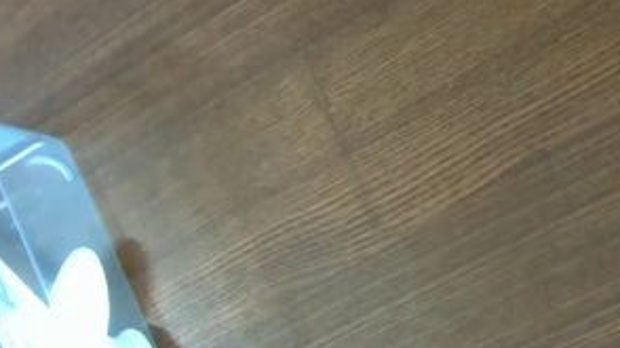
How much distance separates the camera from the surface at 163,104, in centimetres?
37.4 centimetres
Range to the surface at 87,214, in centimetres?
38.3 centimetres
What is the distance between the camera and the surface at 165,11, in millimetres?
379 millimetres
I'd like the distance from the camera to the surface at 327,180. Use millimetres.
338 millimetres
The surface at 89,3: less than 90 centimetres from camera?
Yes
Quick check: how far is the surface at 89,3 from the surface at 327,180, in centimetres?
17.2 centimetres
